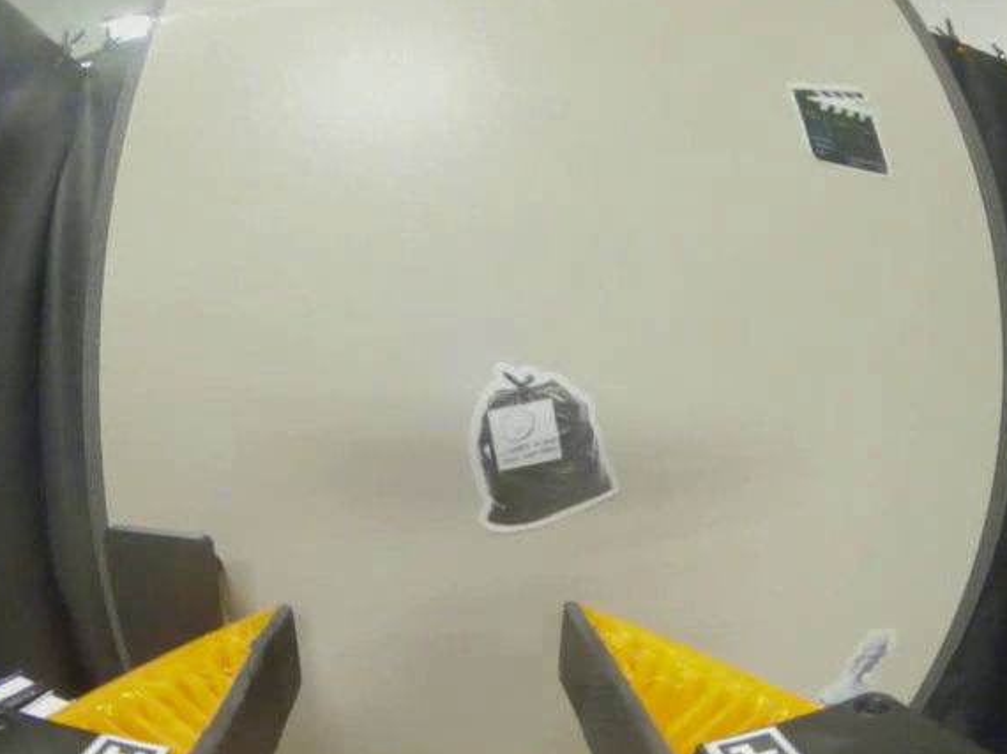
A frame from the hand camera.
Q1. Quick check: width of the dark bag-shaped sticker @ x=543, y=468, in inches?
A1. 1.7

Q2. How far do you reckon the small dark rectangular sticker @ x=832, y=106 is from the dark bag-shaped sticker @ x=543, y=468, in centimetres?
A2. 23.7

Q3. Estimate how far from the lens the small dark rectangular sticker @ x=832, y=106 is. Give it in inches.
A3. 7.8

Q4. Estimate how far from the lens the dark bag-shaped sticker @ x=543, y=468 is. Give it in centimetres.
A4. 19.7

